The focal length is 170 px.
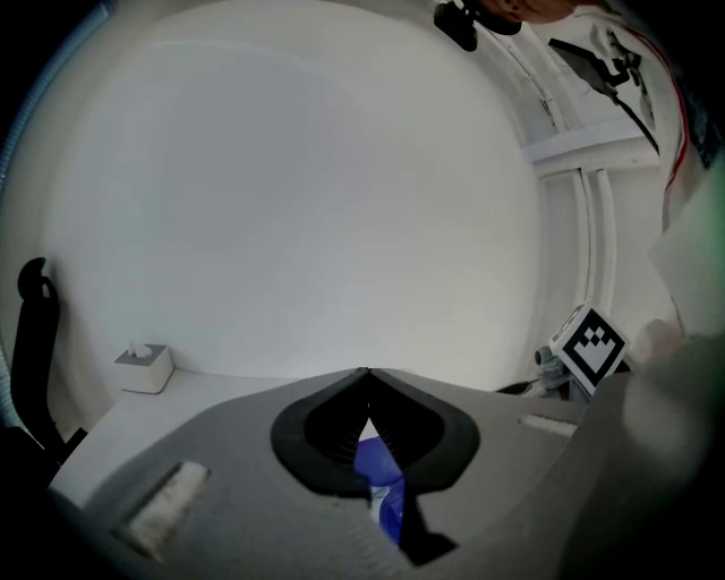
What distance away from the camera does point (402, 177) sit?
44.6 centimetres

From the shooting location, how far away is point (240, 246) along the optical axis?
0.33m

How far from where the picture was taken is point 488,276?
0.64 m

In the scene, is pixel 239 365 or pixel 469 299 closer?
pixel 239 365

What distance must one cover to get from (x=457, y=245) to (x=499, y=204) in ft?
1.26

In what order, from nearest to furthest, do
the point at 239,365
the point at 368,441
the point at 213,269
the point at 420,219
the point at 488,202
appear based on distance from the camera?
the point at 368,441 < the point at 213,269 < the point at 239,365 < the point at 420,219 < the point at 488,202

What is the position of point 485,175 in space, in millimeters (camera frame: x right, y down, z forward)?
(528, -486, 574)

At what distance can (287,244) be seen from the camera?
0.37m

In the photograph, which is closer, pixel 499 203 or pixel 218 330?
pixel 218 330

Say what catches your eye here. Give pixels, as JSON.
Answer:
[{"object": "blue pack", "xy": [382, 475]}]

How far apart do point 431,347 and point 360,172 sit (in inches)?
23.45

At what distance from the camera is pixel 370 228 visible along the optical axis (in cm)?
43.4

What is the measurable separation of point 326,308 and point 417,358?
14.25 inches

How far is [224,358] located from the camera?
1.131 ft

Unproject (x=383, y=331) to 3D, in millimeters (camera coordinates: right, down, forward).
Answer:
(57, 132, 488)

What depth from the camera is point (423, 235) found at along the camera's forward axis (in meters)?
0.49

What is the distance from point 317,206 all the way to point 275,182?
116 millimetres

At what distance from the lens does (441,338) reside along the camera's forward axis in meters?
0.58
